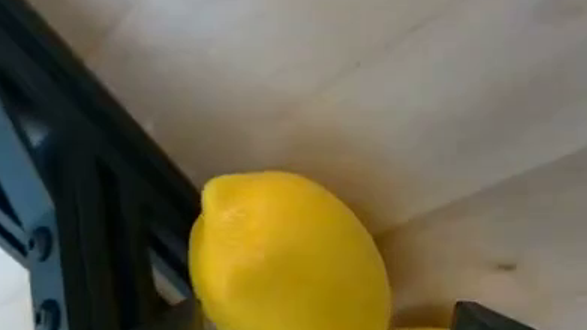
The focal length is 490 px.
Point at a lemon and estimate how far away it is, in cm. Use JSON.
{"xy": [288, 278], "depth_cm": 12.1}
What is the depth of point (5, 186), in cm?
13.3
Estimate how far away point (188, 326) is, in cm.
9.2
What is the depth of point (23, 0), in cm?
13.8
